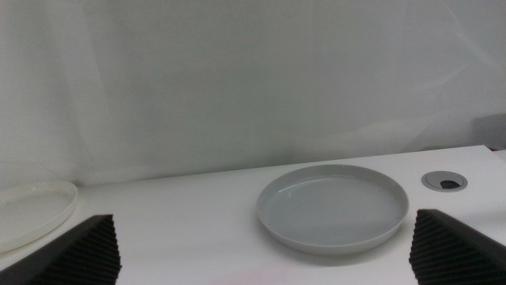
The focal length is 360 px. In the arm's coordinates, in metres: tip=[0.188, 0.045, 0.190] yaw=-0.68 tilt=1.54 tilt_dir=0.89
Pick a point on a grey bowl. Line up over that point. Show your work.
Grey bowl: pixel (334, 207)
Going straight down, the gripper lands: below the image
Gap right in the image ≈ 0.082 m
Gap up in the image ≈ 0.299 m
Image right, in the arm's axes = (cos(yaw), sin(yaw)) = (cos(-0.68), sin(-0.68)) = (0.778, -0.629)
Image up, in the arm's axes = (-sin(yaw), cos(yaw)) = (0.629, 0.778)
Move = gap right × image right + gap up × image up = 0.082 × (0.778, -0.629) + 0.299 × (0.629, 0.778) = (0.252, 0.181) m
Goal = tip + move = (0.188, 0.045) + (0.252, 0.181) = (0.440, 0.226) m
Distance to move = √(0.252² + 0.181²) = 0.310 m
Lined up already (within 0.02 m)? 0.310 ≥ 0.02, so no
